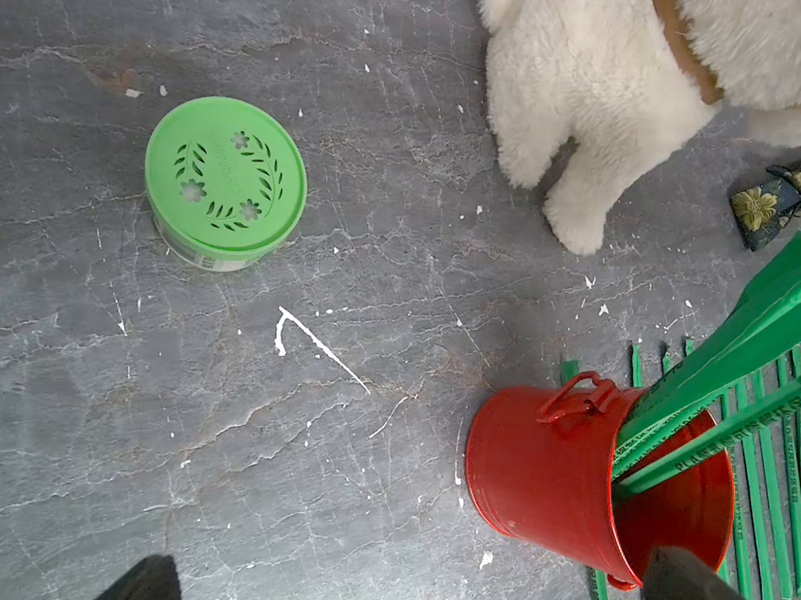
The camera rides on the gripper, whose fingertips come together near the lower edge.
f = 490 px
1. The distance from the gripper fingertips to the green-lidded jar is what?
It measures 7.1in.
